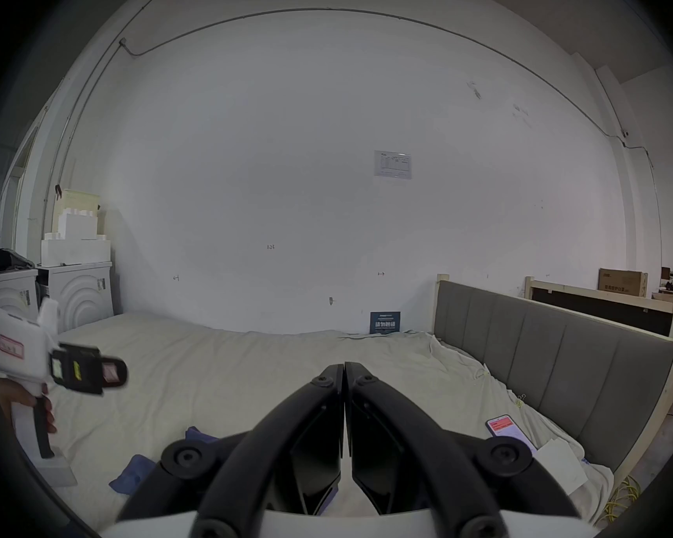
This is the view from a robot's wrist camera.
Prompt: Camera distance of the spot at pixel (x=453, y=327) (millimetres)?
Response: Approximately 900 millimetres.

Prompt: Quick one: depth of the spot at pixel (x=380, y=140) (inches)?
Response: Its depth is about 45.5 inches.

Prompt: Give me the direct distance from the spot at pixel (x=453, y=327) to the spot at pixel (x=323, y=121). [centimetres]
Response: Somewhere around 132.1 centimetres.

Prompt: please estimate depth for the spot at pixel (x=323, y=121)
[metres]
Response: Estimated at 1.135 metres.

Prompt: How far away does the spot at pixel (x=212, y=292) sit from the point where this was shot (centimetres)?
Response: Roughly 117.9 centimetres from the viewpoint.

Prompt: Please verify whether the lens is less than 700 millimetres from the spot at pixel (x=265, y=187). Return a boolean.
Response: False

